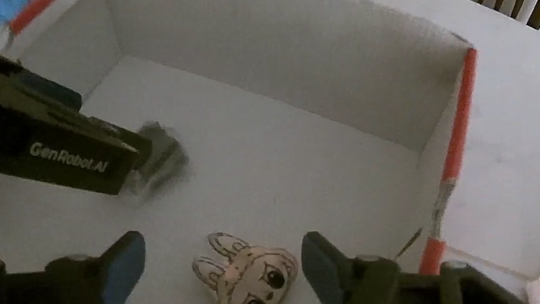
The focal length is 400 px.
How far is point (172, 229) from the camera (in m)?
0.26
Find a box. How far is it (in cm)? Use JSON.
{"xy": [319, 108], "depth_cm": 29.0}
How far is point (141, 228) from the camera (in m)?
0.26
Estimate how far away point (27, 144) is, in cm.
10.4
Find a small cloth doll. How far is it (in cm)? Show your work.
Location: (250, 286)
Edges: (214, 260), (281, 300)
Apparent size = √((281 − 214)² + (300 − 260)²) = 78 px
Physical size ≈ 4.3 cm
Depth = focal length × physical size / apparent size = 400 × 4.3 / 78 = 22.1 cm
